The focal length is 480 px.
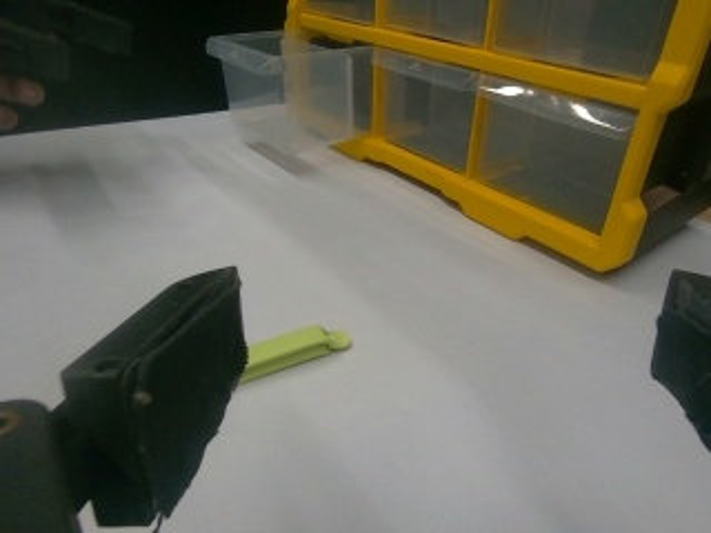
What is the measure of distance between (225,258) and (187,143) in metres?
0.238

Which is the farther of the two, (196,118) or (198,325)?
(196,118)

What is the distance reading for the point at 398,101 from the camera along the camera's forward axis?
417 mm

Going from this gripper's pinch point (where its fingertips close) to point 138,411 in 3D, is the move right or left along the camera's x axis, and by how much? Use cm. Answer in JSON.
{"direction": "left", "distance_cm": 4.7}

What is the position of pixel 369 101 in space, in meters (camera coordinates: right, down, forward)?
(0.014, -0.150, 0.438)

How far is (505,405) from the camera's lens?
8.51 inches

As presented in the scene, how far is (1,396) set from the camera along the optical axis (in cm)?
22.8

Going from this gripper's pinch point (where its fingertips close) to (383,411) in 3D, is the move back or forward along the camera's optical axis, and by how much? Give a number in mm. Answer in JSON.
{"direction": "forward", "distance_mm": 104}

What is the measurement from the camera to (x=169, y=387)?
7.2 cm

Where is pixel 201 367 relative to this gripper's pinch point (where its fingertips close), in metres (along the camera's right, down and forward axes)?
(-0.044, 0.008, -0.031)

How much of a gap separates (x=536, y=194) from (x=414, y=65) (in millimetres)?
142

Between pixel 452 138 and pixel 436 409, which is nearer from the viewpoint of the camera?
pixel 436 409

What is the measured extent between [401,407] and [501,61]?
0.234 metres

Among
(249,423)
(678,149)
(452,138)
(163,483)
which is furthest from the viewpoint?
(452,138)

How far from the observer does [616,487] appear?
0.180 meters

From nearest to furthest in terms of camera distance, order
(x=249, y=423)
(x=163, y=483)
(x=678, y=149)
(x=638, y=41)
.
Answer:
(x=163, y=483), (x=249, y=423), (x=638, y=41), (x=678, y=149)

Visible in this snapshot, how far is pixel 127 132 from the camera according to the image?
539mm

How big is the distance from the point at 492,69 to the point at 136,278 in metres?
0.266

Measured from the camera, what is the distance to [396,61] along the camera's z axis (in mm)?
391

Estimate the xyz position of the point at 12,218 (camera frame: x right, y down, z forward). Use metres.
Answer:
(-0.248, -0.035, 0.372)

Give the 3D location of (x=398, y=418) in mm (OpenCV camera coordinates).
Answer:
(20, 67, 211)

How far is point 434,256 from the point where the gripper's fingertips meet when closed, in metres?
0.218

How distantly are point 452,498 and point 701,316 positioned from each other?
133 mm

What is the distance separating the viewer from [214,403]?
0.085 m

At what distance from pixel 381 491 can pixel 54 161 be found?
442mm

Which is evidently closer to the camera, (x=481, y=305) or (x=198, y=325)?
(x=198, y=325)

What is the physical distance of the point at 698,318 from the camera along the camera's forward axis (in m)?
0.076
